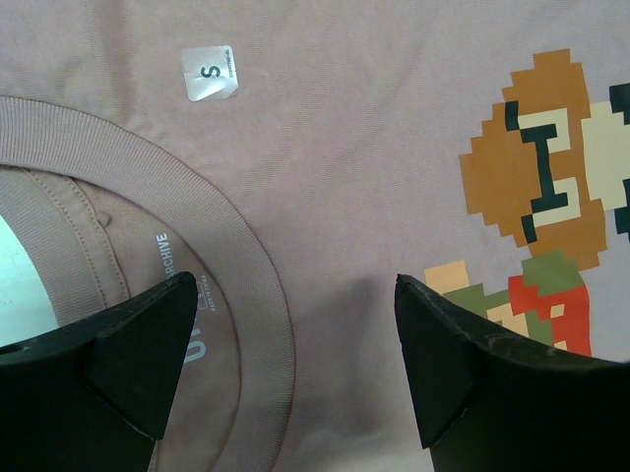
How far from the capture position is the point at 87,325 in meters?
0.092

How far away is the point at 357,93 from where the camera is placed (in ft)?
0.537

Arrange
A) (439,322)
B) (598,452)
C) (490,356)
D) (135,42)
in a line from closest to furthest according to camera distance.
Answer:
(598,452)
(490,356)
(439,322)
(135,42)

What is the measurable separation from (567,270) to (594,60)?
0.346ft

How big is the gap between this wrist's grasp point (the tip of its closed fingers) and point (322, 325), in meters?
0.028

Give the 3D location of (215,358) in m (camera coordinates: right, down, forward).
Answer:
(-0.037, 0.048, 0.156)

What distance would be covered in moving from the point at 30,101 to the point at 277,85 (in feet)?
0.293

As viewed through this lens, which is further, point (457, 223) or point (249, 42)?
point (457, 223)

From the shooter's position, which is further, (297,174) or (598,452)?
(297,174)

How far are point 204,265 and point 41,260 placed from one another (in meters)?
0.058

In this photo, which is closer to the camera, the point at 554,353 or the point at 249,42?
the point at 554,353

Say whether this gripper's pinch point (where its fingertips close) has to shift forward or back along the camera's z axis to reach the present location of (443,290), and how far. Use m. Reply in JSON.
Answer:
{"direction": "forward", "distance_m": 0.027}

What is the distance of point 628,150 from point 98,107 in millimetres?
248

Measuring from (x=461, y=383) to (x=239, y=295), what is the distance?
0.312ft

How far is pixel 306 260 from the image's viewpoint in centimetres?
16.2

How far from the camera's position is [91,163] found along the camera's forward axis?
0.459 feet

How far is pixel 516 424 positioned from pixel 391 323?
0.362 feet

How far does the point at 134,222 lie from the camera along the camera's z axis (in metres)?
0.147

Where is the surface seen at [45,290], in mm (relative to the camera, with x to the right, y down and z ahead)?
(-97, 19, 141)

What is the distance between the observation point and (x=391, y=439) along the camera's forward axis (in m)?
0.174

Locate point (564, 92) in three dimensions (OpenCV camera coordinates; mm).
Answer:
(125, -72, 186)

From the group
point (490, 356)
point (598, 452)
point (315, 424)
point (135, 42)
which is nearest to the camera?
point (598, 452)

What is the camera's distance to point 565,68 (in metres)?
0.186

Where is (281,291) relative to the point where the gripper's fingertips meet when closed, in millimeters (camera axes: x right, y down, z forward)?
(-6, 5, 10)

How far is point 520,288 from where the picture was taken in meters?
0.185

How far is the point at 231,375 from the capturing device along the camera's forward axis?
0.158 metres

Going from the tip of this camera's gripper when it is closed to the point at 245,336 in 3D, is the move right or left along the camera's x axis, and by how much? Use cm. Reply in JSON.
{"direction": "left", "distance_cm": 2.0}
